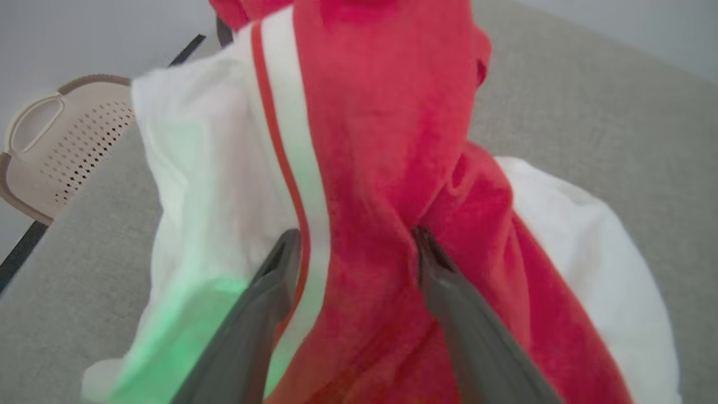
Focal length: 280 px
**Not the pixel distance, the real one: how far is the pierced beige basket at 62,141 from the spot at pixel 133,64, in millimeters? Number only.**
197

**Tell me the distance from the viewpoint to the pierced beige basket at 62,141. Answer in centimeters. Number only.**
44.2

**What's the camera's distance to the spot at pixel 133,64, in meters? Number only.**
0.527

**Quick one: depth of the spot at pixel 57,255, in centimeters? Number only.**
14.1

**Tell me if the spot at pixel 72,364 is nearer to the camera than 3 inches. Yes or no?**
no

